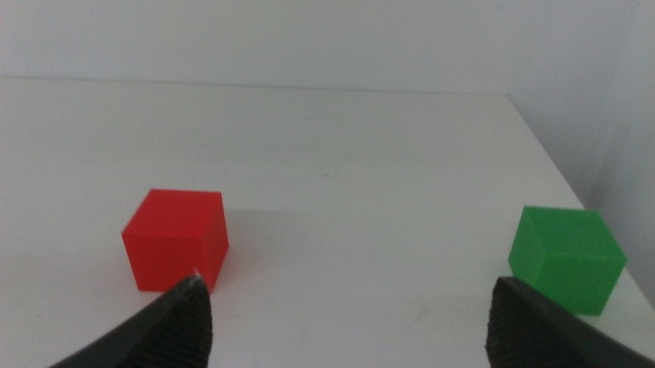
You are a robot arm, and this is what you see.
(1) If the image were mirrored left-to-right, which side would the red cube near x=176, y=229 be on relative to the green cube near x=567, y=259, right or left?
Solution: right
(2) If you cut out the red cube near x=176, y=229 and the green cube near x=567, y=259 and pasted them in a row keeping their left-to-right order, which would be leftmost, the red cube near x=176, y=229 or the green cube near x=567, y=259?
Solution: the red cube
